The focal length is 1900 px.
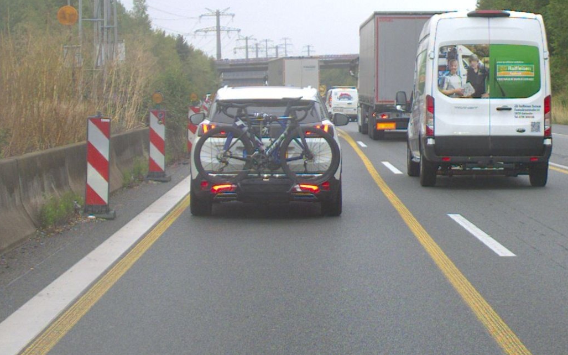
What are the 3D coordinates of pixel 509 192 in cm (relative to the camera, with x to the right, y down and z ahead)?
(334, 23, 2814)

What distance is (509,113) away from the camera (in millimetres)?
28706

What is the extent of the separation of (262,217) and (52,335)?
369 inches

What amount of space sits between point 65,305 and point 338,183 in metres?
8.47

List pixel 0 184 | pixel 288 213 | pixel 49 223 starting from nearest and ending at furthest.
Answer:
1. pixel 0 184
2. pixel 49 223
3. pixel 288 213

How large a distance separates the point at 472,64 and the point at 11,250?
44.0 ft

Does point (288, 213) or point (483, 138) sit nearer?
point (288, 213)

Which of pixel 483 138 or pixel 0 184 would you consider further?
pixel 483 138

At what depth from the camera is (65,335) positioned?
11.7m

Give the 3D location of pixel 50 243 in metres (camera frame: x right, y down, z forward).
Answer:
(-2.28, 0.64, 18.61)

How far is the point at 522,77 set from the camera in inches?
1132

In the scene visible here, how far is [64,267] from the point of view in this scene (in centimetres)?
1617

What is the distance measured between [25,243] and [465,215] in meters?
7.18

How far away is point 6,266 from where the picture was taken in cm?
1591

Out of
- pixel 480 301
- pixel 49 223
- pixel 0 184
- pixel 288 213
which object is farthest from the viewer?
pixel 288 213

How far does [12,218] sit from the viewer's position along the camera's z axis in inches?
697

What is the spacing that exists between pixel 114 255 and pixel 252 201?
3.91 metres

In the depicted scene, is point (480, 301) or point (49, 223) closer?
point (480, 301)

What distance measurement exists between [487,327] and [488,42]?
55.5 ft

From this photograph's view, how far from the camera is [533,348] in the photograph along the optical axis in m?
11.3

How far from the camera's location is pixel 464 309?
1323 cm

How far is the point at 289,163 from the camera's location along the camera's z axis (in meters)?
21.3

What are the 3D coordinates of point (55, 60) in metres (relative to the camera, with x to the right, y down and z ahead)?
(-3.32, -1.69, 27.46)
